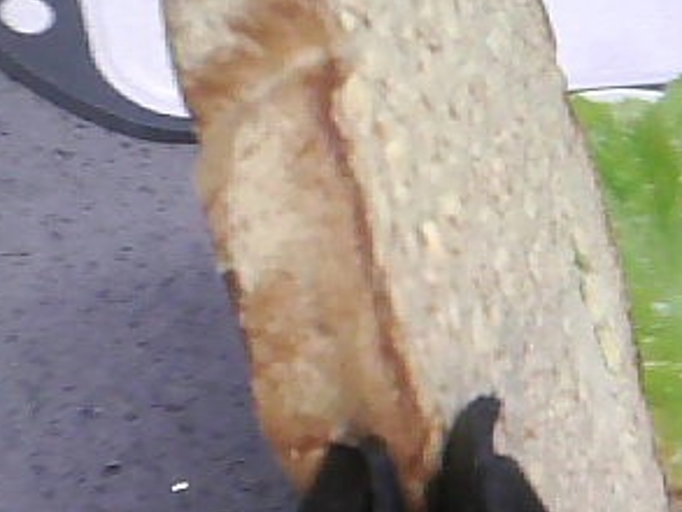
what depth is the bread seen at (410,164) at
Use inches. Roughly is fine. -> It's 5 in away.
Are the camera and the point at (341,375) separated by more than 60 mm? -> Yes.
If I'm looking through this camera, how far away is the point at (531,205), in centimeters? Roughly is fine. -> That's 16 cm.
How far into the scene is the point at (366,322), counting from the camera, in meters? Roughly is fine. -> Approximately 0.12 m.
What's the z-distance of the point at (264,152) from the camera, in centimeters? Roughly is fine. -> Somewhere near 13 cm.
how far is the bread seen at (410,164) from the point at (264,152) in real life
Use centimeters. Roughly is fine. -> Around 2 cm, point to point.
